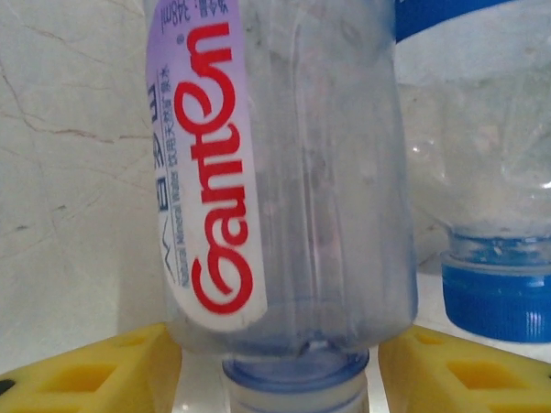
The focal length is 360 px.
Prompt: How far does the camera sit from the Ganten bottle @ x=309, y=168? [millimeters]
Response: 60 millimeters

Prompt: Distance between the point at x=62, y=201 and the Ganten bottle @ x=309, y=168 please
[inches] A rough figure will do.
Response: 3 inches

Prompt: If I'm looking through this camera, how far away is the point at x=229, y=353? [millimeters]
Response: 61 millimeters

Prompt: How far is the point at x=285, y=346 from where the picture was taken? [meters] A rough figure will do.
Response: 0.06 meters

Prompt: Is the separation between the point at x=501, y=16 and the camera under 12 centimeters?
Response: Yes

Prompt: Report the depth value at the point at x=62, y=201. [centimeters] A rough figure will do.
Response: 10 centimeters

